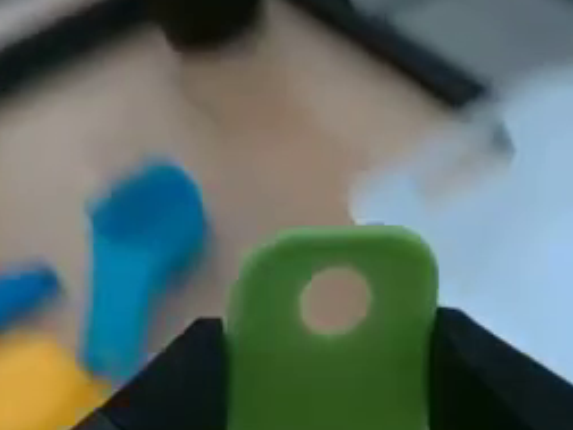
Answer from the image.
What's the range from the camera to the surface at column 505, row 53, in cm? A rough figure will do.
Close to 197 cm.
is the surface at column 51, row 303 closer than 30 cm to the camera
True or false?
false
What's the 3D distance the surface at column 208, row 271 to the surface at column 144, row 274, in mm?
approx 47 mm
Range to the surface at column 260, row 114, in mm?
About 512 mm.
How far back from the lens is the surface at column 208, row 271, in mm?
The surface at column 208, row 271 sits about 419 mm away.
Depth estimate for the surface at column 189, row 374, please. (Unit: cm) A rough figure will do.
It's about 8 cm away.
